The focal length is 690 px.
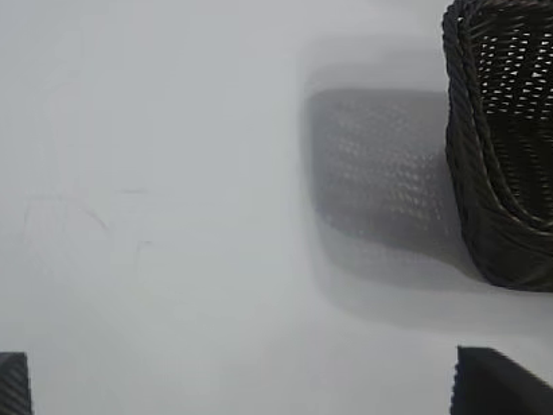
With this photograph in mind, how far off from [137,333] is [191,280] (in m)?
0.047

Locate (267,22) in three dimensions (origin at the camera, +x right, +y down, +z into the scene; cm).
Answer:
(-0.8, -15.6, 59.6)

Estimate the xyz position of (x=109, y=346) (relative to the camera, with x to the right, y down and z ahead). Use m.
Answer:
(-0.093, 0.078, 0.382)

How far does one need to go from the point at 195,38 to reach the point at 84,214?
20.2 centimetres

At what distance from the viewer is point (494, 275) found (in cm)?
42.5

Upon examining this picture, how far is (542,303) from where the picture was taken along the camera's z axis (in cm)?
43.0

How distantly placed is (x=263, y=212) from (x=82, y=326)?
5.46 inches

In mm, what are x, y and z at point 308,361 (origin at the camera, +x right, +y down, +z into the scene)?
(18, 87, 389)

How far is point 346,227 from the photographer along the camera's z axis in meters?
0.456

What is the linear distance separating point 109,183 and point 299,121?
0.149 metres

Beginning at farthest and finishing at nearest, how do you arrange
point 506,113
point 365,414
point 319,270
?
point 506,113, point 319,270, point 365,414

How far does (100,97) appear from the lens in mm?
518

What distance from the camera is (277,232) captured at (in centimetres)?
44.8

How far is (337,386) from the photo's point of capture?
0.381 meters

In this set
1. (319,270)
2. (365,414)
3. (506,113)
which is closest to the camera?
(365,414)

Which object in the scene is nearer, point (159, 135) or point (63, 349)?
point (63, 349)

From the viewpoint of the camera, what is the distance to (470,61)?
428mm

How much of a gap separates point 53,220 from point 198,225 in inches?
3.64

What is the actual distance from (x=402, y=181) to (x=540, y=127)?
0.389ft

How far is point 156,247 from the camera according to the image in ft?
1.414

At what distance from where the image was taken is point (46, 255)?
0.419m

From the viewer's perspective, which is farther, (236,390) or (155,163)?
(155,163)

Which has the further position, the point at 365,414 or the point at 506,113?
the point at 506,113
